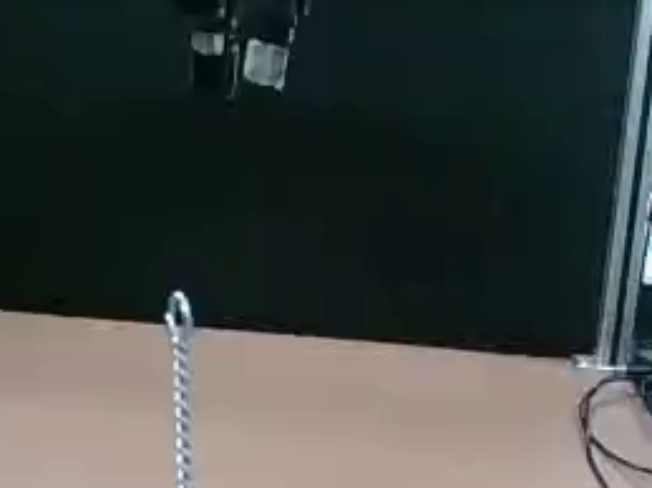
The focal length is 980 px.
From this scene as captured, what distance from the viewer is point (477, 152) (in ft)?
4.334

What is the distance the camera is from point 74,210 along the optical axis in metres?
1.387

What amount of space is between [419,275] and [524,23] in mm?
355

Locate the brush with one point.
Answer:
[185, 423]

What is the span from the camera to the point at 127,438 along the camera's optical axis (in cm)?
100.3

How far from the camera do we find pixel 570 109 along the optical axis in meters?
1.301

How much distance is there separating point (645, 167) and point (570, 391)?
310 millimetres

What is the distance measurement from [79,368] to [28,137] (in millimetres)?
371

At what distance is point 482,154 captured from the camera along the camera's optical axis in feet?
4.334

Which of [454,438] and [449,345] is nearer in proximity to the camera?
[454,438]

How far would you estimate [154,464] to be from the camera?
946mm

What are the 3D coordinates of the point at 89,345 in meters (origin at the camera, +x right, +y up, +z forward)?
(-0.321, -0.138, 1.295)

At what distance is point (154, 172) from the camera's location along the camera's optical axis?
1.365 meters

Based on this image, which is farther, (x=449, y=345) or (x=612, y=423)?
(x=449, y=345)

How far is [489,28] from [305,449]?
0.608m

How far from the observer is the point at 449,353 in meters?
1.359

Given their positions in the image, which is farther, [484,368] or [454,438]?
[484,368]

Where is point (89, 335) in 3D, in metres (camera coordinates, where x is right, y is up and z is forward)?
(-0.333, -0.129, 1.344)
